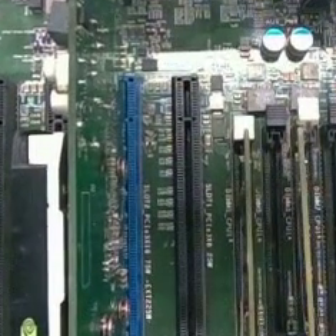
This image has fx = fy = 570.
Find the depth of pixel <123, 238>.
The camera is 0.179 metres from pixel <123, 238>.
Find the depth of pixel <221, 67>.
The camera is 0.196 metres from pixel <221, 67>.
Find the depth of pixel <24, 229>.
The camera is 0.128 metres from pixel <24, 229>.
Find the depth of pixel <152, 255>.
The camera is 0.195 metres from pixel <152, 255>.
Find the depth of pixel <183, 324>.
The camera is 0.187 metres from pixel <183, 324>.
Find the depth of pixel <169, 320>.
The camera is 0.193 metres from pixel <169, 320>.
